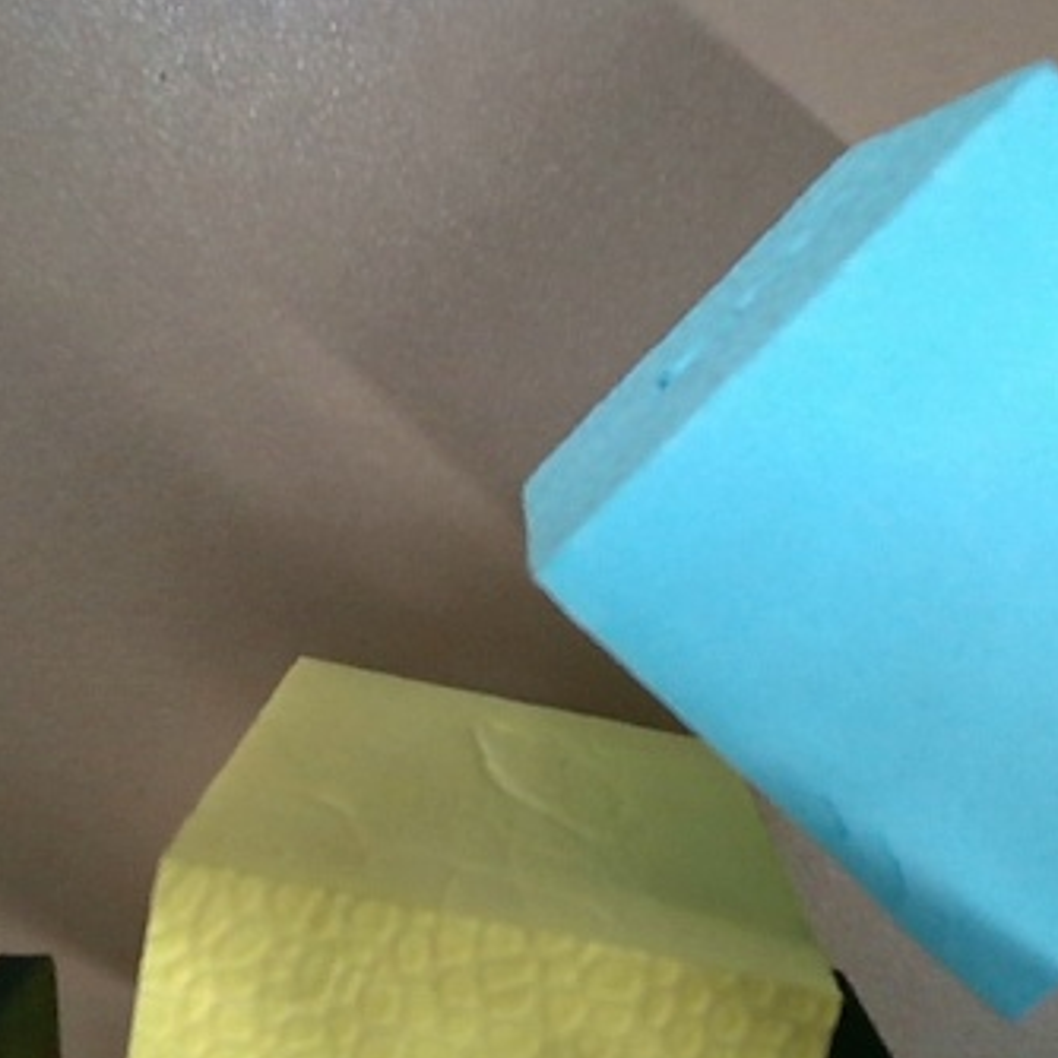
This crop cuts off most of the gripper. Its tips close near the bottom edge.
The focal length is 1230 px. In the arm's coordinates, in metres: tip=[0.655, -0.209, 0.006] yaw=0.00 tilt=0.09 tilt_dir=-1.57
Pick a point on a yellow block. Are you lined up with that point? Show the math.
Yellow block: pixel (473, 1024)
Spot straight below the gripper: (425, 983)
Gap right in the image ≈ 0.009 m
Gap up in the image ≈ 0.032 m (as if seen from straight overhead; perspective puts the point's pixel below the landing spot)
Image right, in the arm's axes = (cos(yaw), sin(yaw)) = (cos(0.00), sin(0.00)) = (1.000, 0.000)
Image up, in the arm's axes = (-sin(yaw), cos(yaw)) = (0.000, 1.000)
Move = gap right × image right + gap up × image up = 0.009 × (1.000, 0.000) + 0.032 × (0.000, 1.000) = (0.009, 0.032) m
Target = tip + move = (0.655, -0.209) + (0.009, 0.032) = (0.664, -0.177) m
Distance to move = √(0.009² + 0.032²) = 0.033 m
Lined up (within 0.02 m)? 0.033 ≥ 0.02, so no
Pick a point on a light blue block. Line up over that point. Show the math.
Light blue block: pixel (1027, 521)
Spot straight below the gripper: (425, 983)
Gap right in the image ≈ 0.054 m
Gap up in the image ≈ 0.075 m
Image right, in the arm's axes = (cos(yaw), sin(yaw)) = (cos(0.00), sin(0.00)) = (1.000, 0.000)
Image up, in the arm's axes = (-sin(yaw), cos(yaw)) = (0.000, 1.000)
Move = gap right × image right + gap up × image up = 0.054 × (1.000, 0.000) + 0.075 × (0.000, 1.000) = (0.054, 0.075) m
Target = tip + move = (0.655, -0.209) + (0.054, 0.075) = (0.709, -0.134) m
Distance to move = √(0.054² + 0.075²) = 0.092 m
Already lined up (within 0.02 m)? 0.092 ≥ 0.02, so no
